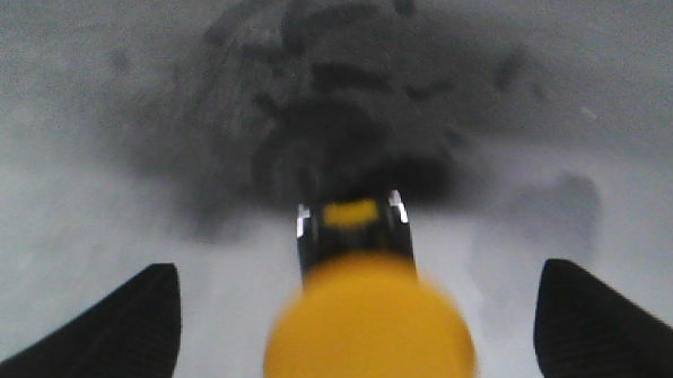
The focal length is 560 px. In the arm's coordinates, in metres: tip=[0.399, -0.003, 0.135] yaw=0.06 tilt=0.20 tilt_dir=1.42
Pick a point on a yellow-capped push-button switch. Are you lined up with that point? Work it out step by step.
Yellow-capped push-button switch: pixel (370, 350)
Going straight down, the gripper lands at: (359, 302)
Gap right in the image ≈ 0.001 m
Gap up in the image ≈ -0.002 m
Image right, in the arm's axes = (cos(yaw), sin(yaw)) = (cos(0.06), sin(0.06)) = (0.998, 0.060)
Image up, in the arm's axes = (-sin(yaw), cos(yaw)) = (-0.060, 0.998)
Move = gap right · image right + gap up · image up = 0.001 · (0.998, 0.060) + (-0.002) · (-0.060, 0.998) = (0.001, -0.002) m
Target = tip + move = (0.399, -0.003) + (0.001, -0.002) = (0.400, -0.005) m
Distance to move = √(0.001² + (-0.002)²) = 0.002 m
Lined up (within 0.02 m)? 0.002 < 0.02, so yes
